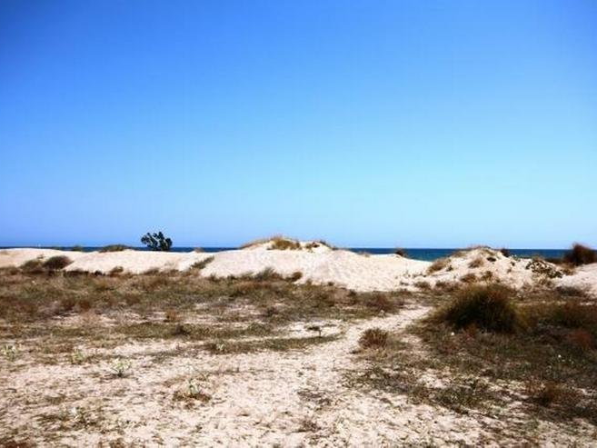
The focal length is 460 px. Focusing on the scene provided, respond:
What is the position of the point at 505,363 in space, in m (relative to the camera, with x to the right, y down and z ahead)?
(4.63, 3.11, 10.27)

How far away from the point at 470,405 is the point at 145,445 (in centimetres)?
503

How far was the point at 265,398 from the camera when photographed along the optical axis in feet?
24.6

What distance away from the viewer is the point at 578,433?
6.55m

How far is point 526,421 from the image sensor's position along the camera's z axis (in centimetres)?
692

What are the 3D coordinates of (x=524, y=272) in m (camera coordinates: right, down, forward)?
(13.72, 2.94, 27.89)

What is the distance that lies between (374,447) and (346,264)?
22796mm

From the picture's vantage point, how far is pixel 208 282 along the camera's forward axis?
83.3 ft

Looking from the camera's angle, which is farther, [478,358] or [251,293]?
[251,293]

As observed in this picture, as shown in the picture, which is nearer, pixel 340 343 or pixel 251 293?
pixel 340 343

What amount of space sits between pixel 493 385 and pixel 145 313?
11.8 meters

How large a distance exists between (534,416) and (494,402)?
679mm

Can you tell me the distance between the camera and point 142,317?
15.3 metres

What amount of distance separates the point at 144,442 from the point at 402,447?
3255mm

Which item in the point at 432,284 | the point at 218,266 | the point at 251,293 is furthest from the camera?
the point at 218,266

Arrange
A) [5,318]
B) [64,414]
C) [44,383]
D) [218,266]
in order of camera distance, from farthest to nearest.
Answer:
[218,266]
[5,318]
[44,383]
[64,414]

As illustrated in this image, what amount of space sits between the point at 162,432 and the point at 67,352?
210 inches

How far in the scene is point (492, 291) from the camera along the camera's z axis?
13744mm

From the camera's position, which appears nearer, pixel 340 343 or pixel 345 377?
pixel 345 377

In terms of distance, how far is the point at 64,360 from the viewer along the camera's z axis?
371 inches

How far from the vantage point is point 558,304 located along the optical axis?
14.9 metres

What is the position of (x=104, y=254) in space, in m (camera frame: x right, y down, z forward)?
(-15.47, 2.47, 36.17)

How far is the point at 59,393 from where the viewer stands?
730cm
